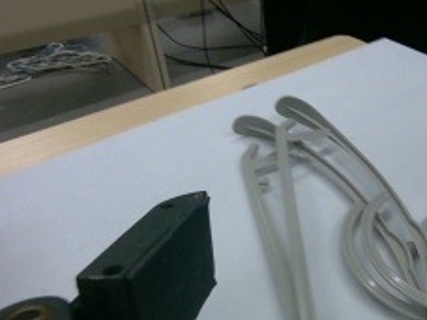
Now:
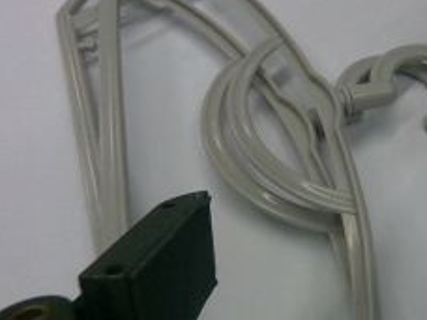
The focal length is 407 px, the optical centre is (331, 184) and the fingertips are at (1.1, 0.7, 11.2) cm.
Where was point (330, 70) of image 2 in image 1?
[421, 217]
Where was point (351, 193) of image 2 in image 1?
out of view
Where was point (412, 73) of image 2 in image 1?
out of view
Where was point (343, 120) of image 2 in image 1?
out of view
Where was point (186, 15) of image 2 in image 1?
[323, 167]
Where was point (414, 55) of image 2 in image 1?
out of view
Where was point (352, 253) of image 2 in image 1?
out of view
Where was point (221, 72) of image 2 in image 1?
[350, 210]
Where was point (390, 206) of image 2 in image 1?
out of view
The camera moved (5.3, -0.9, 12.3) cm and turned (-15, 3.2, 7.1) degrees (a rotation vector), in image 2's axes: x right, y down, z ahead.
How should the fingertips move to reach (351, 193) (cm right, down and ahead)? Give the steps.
In image 1: out of view, so can't triangulate
Depth by eye ≈ 17.2 cm
Right of the camera = (x - centre x) · depth / focal length = (351 - 331) · 17.2 / 407 = 0.8 cm
Down from the camera = (y - centre y) · depth / focal length = (193 - 184) · 17.2 / 407 = 0.4 cm
From the fingertips = (right, down, depth) - fingertips = (0.8, 0.4, 17.2) - (1.1, 0.7, 11.2) = (-0.3, -0.3, 6.0) cm
Between the fingers? no
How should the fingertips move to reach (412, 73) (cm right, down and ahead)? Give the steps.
In image 1: out of view, so can't triangulate
Depth by eye ≈ 23.1 cm
Right of the camera = (x - centre x) · depth / focal length = (412 - 331) · 23.1 / 407 = 4.6 cm
Down from the camera = (y - centre y) · depth / focal length = (73 - 184) · 23.1 / 407 = -6.3 cm
From the fingertips = (right, down, depth) - fingertips = (4.6, -6.3, 23.1) - (1.1, 0.7, 11.2) = (3.5, -7.0, 11.9) cm
Between the fingers? no
